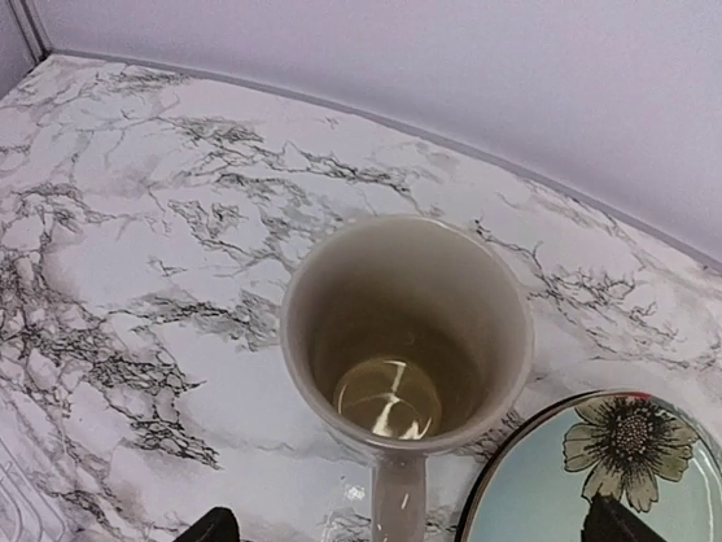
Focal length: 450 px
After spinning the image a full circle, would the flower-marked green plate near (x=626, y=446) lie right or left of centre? Right.
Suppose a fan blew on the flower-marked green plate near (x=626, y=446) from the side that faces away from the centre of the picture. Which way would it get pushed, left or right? Left.
